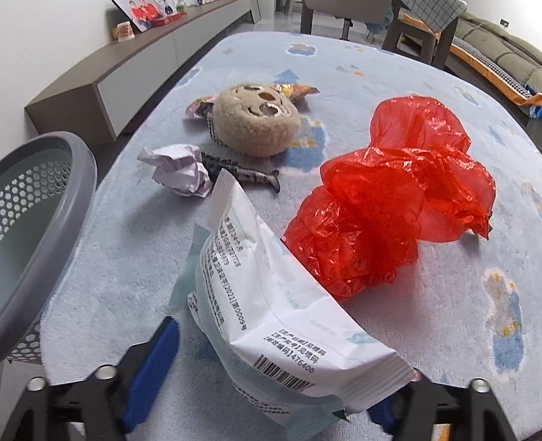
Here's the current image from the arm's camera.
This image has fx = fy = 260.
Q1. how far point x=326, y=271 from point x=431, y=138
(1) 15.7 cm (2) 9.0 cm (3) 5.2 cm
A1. 2

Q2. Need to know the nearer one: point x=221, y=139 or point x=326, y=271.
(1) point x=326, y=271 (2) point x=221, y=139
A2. 1

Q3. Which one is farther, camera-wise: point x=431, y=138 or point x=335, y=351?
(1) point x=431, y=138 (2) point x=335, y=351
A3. 1

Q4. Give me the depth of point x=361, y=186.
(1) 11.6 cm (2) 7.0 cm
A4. 1

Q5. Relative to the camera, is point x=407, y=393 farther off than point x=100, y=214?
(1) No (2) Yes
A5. 1

